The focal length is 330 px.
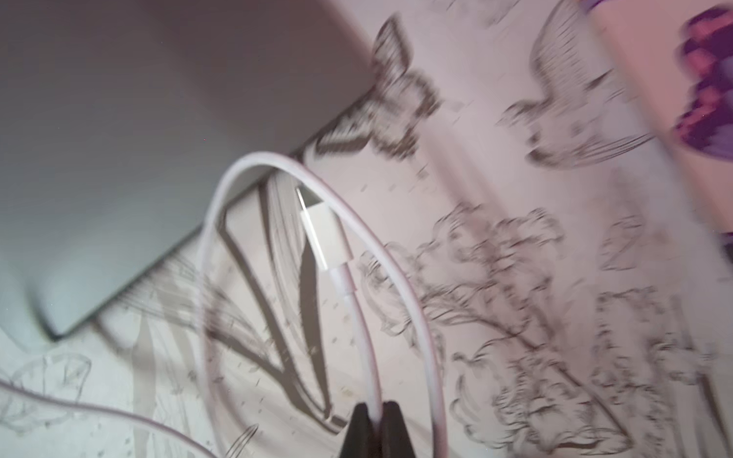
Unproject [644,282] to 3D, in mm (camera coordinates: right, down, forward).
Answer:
(190, 34, 220)

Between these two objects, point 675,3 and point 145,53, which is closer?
point 145,53

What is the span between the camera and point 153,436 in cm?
16.6

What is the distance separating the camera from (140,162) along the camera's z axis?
166 mm

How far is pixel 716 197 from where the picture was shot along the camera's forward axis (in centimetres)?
24.8

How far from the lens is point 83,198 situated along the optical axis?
16.2cm

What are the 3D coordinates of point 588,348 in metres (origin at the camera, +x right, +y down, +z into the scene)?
(0.144, 0.072, 0.208)

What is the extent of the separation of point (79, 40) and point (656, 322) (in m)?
0.372

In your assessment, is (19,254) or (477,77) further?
(477,77)

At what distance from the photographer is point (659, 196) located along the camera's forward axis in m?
0.228

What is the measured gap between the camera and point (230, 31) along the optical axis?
180mm

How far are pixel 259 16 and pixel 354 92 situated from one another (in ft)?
0.203

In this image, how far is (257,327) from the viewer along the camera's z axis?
0.585 ft

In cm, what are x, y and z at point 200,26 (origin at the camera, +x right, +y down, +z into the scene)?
(-8.7, -9.9, 17.7)

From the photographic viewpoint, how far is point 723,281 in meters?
0.230

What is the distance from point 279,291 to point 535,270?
0.158 m

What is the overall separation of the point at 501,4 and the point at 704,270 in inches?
8.89

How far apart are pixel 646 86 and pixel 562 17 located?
0.290ft

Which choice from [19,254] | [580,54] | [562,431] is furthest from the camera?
[580,54]

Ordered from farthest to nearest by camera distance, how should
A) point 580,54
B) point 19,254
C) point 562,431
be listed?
point 580,54 → point 562,431 → point 19,254

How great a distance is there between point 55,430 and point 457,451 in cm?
20.7

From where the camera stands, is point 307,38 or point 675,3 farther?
point 675,3

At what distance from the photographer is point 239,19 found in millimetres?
181
